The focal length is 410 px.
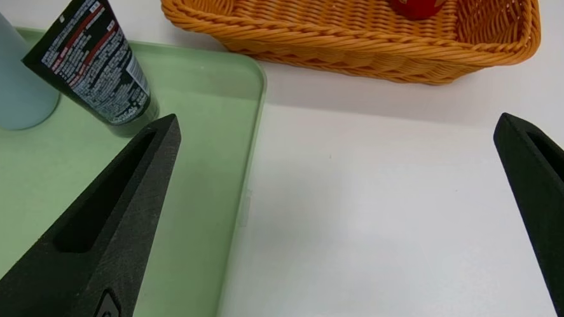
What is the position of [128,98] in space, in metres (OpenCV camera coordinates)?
(-0.120, -0.047, 0.327)

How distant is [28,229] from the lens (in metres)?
0.338

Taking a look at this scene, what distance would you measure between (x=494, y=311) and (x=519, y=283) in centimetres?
3.1

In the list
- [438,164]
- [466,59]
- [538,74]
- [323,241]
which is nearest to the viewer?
[466,59]

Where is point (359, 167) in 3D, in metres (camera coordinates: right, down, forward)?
(0.067, 0.007, 0.355)

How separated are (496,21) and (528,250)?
0.632 ft

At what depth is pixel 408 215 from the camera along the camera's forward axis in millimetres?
337

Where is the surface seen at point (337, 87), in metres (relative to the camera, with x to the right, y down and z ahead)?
(0.053, -0.068, 0.388)

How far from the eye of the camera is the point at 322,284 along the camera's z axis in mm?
317

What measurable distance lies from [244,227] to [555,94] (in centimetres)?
31.8

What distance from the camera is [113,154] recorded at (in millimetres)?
362

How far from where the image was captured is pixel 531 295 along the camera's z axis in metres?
0.309

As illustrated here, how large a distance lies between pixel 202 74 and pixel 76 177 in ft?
0.466

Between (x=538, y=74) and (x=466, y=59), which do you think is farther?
(x=538, y=74)

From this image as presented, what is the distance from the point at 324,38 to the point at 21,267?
266mm

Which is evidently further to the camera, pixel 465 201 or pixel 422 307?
pixel 465 201

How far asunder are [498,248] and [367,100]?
0.549ft

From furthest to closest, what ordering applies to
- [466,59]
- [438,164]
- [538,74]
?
1. [538,74]
2. [438,164]
3. [466,59]

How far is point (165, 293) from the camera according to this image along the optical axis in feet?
1.035

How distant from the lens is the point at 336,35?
11.92 inches

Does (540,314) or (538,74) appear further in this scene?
(538,74)

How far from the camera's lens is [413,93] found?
383mm

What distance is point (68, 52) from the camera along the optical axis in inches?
10.65
